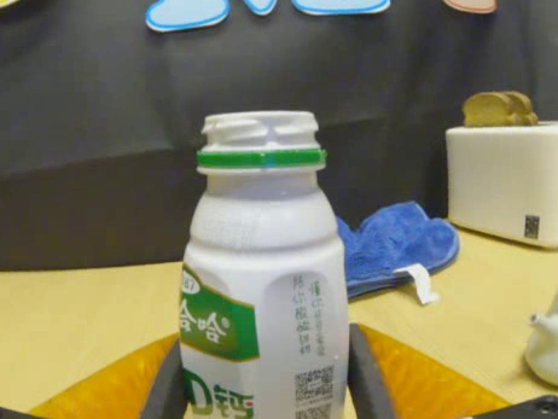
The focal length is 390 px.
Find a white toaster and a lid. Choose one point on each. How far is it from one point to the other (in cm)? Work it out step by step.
White toaster: pixel (521, 167), depth ≈ 43.3 cm
Lid: pixel (257, 139), depth ≈ 10.5 cm
Difference across the image ≈ 35.0 cm
Depth difference = 43.3 - 10.5 = 32.8 cm
Distance = sqrt(difference across the image^2 + depth difference^2) = sqrt(35.0^2 + 32.8^2) = 48.0 cm
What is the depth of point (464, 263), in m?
0.431
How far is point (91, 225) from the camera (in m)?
0.548
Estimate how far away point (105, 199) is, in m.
0.544
